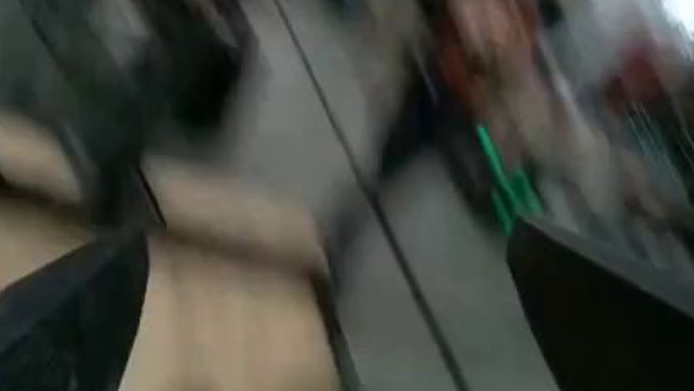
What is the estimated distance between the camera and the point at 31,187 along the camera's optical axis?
723mm

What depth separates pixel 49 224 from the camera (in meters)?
0.71

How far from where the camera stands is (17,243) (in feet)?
2.17

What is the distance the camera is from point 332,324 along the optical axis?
0.84m

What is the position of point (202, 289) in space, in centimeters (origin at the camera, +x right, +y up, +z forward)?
(-20.6, -13.3, 76.6)

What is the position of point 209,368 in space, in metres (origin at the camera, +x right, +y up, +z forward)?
(-0.170, -0.212, 0.667)

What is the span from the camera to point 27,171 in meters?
0.74

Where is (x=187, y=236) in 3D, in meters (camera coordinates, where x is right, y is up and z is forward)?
(-0.249, -0.065, 0.832)

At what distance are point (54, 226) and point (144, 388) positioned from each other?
27.3 cm

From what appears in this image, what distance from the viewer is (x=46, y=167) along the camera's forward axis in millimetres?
766

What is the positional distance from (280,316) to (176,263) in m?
0.17

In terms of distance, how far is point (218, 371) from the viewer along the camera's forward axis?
26.44 inches

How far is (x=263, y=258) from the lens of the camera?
34.72 inches

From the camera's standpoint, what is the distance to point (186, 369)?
2.131 ft
